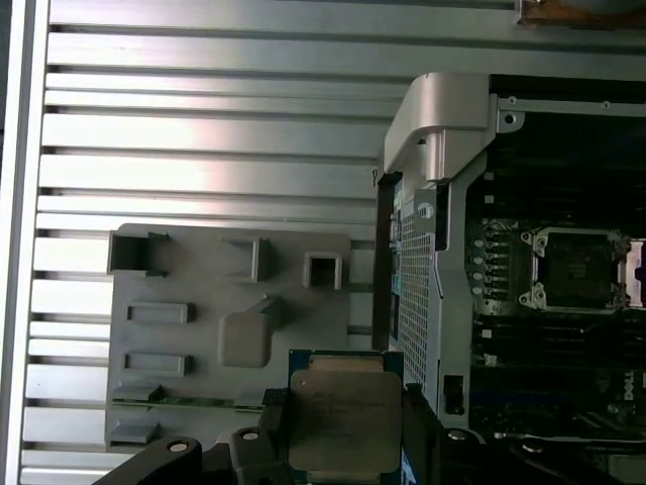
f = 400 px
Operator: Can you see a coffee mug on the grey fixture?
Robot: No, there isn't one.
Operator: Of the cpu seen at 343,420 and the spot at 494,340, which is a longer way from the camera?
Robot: the spot at 494,340
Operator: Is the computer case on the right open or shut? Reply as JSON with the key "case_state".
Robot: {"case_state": "open"}
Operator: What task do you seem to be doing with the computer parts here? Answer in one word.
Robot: Assembly
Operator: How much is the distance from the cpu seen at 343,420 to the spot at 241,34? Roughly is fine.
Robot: ~37 centimetres
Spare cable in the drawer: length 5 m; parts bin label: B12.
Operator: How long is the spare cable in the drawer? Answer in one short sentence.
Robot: The spare cable is 5 m long.
